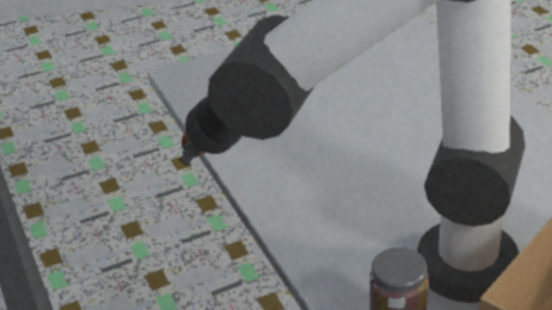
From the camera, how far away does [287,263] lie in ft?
3.946

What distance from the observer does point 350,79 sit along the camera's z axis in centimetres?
159.1

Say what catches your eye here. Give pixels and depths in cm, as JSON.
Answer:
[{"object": "jar", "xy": [398, 303], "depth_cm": 96.9}]

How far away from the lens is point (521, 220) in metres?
1.231

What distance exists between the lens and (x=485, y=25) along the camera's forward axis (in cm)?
89.2

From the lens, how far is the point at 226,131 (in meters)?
1.098

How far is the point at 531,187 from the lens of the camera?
1292 millimetres
